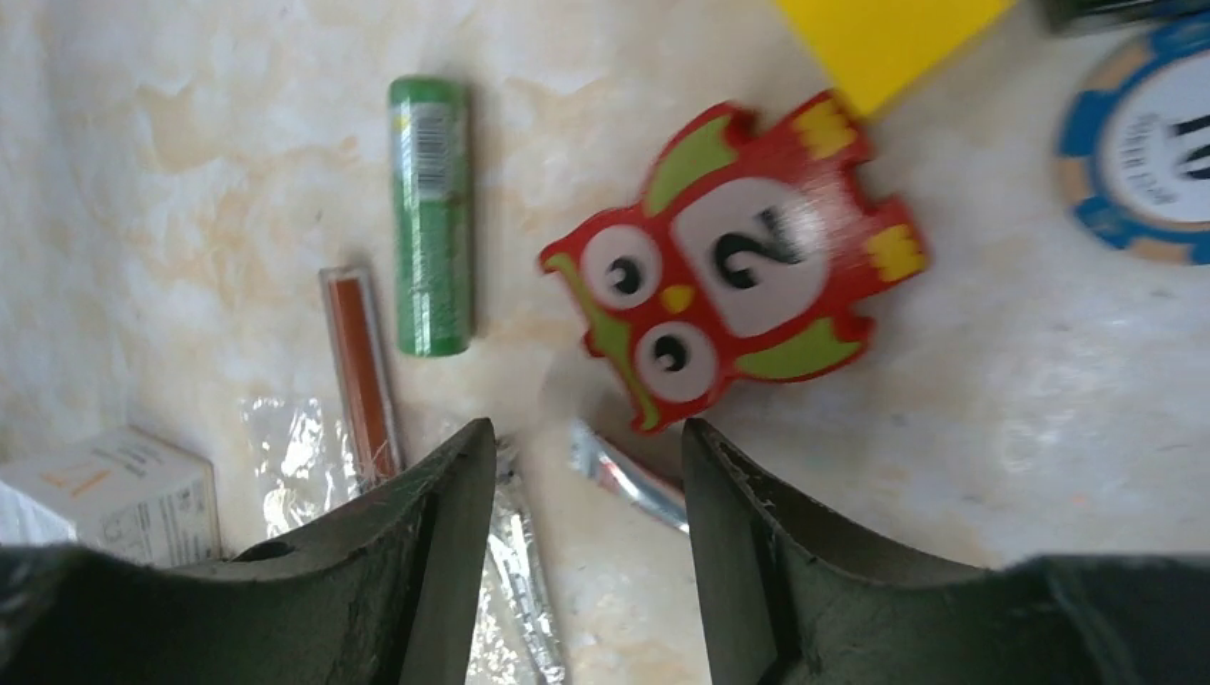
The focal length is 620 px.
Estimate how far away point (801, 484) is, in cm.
14.4
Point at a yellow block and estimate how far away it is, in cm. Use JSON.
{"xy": [879, 42], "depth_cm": 9.6}
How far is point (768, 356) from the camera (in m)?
0.122
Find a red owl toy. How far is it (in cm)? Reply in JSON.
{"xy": [719, 271], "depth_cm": 12.2}
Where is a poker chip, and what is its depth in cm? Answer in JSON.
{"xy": [1132, 156], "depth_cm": 10.2}
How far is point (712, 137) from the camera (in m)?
0.116
